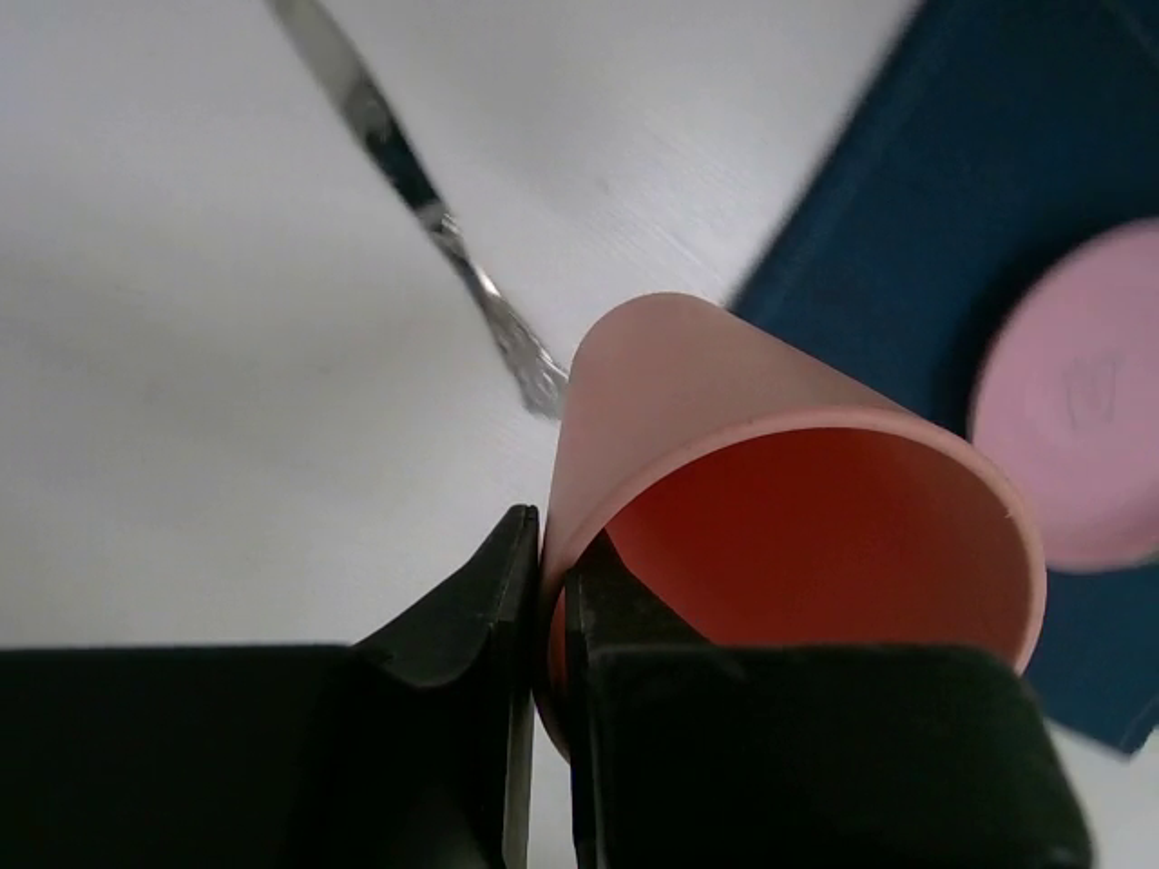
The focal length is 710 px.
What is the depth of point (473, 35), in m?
0.309
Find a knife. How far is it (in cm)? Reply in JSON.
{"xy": [328, 53], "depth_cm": 30.0}
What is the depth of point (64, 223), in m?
0.299
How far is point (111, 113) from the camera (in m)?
0.291
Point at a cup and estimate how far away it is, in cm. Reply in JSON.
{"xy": [779, 502], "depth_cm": 17.6}
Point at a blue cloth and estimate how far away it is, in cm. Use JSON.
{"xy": [1000, 143], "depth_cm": 36.7}
